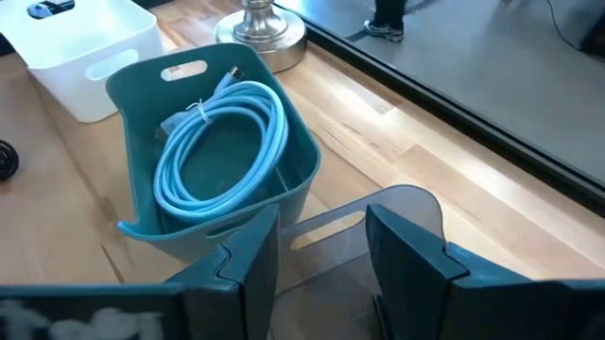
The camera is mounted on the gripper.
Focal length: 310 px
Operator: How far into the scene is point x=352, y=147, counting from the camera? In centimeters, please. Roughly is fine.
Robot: Around 33 cm
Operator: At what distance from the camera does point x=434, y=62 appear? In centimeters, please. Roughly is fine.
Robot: Around 192 cm
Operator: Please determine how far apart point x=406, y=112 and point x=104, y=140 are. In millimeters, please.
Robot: Around 350 mm
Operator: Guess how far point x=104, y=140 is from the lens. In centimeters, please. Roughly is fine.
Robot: Around 34 cm
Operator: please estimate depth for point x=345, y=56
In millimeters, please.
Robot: Around 430 mm
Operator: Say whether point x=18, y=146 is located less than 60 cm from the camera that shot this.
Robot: Yes
